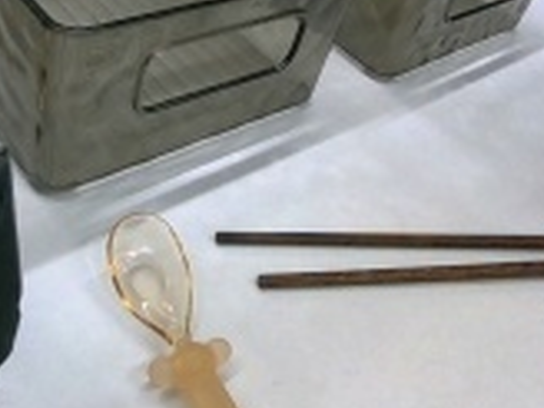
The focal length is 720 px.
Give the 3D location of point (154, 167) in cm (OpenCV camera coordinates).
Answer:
(-4.8, -1.5, 29.3)

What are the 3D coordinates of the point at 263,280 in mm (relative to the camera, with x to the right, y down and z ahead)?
(-3, 27, 267)

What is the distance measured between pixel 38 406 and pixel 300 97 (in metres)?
0.190

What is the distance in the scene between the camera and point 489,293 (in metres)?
0.298

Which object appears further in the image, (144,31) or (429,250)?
(429,250)

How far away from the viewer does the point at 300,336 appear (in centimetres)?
25.7

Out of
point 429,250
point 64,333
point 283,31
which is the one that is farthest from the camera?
point 283,31

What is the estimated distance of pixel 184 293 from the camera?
0.840 ft

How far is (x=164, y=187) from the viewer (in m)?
0.288

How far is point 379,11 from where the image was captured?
1.203 ft

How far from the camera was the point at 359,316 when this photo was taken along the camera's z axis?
0.888 ft

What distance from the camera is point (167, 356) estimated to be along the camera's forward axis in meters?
0.227

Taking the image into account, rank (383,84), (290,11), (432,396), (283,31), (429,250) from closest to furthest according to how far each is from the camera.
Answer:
1. (432,396)
2. (290,11)
3. (429,250)
4. (283,31)
5. (383,84)

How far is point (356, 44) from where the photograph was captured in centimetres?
38.5

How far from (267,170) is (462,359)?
108mm

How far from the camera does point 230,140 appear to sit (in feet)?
1.043

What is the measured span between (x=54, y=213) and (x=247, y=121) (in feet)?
0.329

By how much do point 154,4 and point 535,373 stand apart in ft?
0.828

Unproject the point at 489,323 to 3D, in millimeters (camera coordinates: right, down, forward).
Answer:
(83, 45, 287)

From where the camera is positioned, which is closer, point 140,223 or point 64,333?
point 64,333

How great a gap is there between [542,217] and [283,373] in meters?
0.164

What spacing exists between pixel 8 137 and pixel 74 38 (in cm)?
7.1

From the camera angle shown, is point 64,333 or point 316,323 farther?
point 316,323
